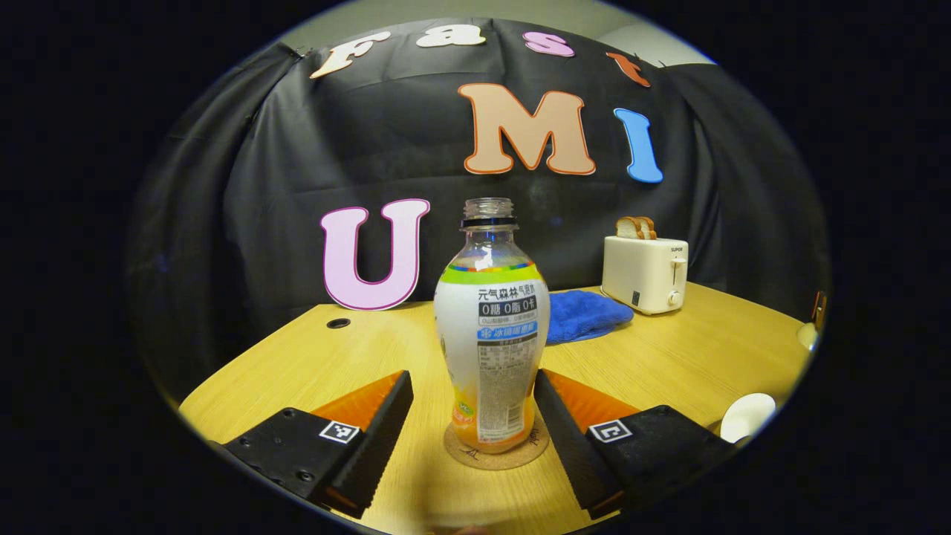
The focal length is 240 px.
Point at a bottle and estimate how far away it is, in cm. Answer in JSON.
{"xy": [490, 299], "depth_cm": 9.6}
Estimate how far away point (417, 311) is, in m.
0.505
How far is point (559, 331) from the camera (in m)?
0.336
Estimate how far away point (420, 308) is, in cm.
52.5
